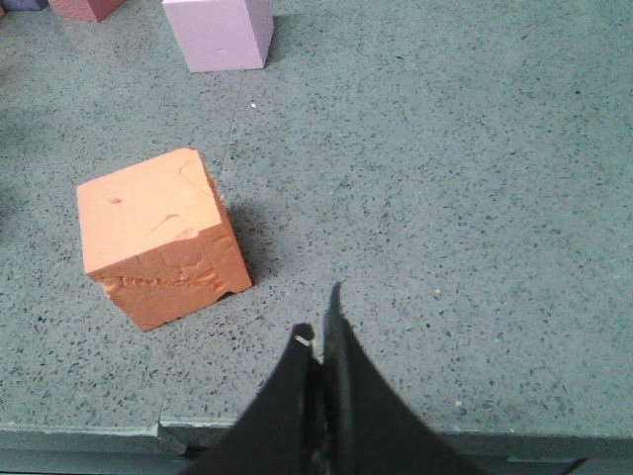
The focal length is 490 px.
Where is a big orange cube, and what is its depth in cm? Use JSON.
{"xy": [161, 251], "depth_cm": 22.2}
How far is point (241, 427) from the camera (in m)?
0.073
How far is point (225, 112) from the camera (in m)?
0.368
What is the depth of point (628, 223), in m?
0.262
